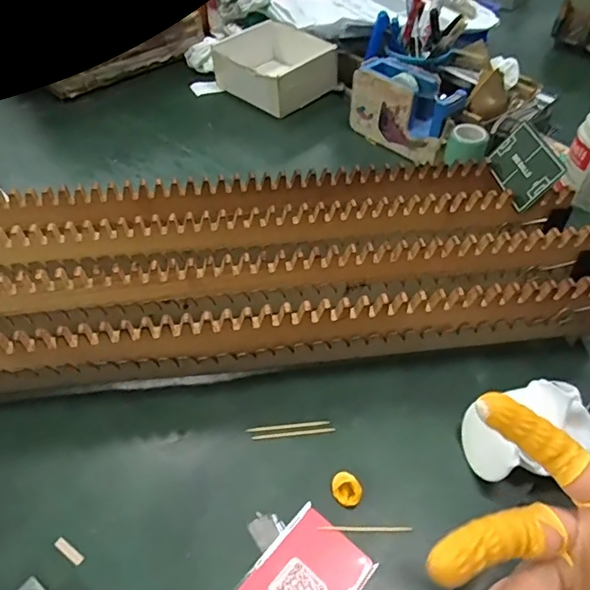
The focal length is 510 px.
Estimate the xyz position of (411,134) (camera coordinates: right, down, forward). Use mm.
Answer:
(138, -190, 605)

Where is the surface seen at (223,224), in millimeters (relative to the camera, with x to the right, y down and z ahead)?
(-61, -60, 435)

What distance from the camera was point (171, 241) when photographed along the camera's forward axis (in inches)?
17.22

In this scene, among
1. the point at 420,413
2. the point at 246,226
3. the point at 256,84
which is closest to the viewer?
the point at 420,413

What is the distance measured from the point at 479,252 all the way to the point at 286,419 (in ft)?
0.67

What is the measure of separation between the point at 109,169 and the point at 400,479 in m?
0.48

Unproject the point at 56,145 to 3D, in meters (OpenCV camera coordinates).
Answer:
(-0.301, -0.189, 0.647)

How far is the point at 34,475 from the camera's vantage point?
362 millimetres

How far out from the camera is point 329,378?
412mm

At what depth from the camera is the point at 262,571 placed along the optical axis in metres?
0.32

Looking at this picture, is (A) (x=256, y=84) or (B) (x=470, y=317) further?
(A) (x=256, y=84)

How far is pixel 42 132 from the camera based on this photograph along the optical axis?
66.2 centimetres

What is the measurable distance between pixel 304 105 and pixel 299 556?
0.57 meters

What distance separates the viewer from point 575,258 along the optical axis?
1.404 ft

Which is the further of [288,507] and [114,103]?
[114,103]

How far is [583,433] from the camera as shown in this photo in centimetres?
35.4

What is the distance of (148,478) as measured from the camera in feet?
1.18

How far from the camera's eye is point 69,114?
0.69m

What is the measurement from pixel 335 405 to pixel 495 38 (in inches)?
36.29

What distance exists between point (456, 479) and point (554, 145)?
47.7 cm

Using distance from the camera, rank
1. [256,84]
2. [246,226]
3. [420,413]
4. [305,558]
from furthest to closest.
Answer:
1. [256,84]
2. [246,226]
3. [420,413]
4. [305,558]

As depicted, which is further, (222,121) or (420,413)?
(222,121)

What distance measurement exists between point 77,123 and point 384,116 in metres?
0.40
